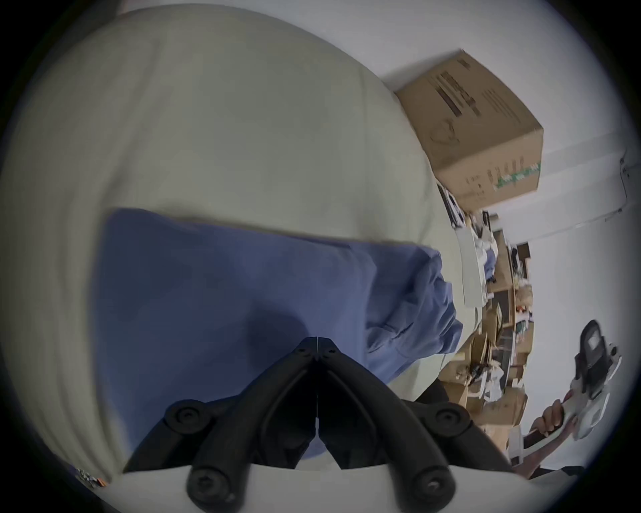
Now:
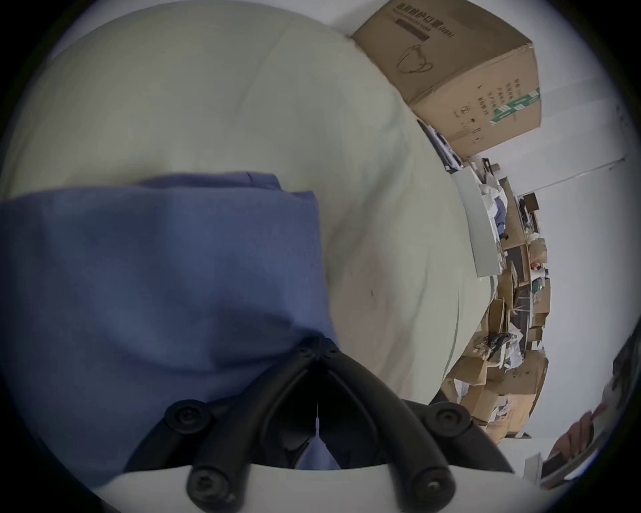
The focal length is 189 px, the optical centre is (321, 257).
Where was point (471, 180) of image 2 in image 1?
[469, 235]
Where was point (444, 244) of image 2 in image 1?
[445, 280]
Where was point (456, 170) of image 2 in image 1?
[459, 227]
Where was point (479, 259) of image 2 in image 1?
[467, 295]
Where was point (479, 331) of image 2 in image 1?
[461, 358]
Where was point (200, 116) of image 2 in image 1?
[354, 186]
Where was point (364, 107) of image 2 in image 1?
[412, 183]
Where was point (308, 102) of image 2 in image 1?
[391, 183]
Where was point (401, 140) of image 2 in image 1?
[429, 208]
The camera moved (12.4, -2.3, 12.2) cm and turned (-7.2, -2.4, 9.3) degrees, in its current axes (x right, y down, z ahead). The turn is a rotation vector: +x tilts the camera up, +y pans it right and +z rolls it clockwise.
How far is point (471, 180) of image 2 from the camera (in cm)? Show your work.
Match in image 1: (469, 235)
Lens distortion: too large to triangulate
Depth by eye ≈ 35.3 cm
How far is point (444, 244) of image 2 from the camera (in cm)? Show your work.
Match in image 1: (445, 280)
Lens distortion: too large to triangulate
Depth by eye ≈ 25.6 cm
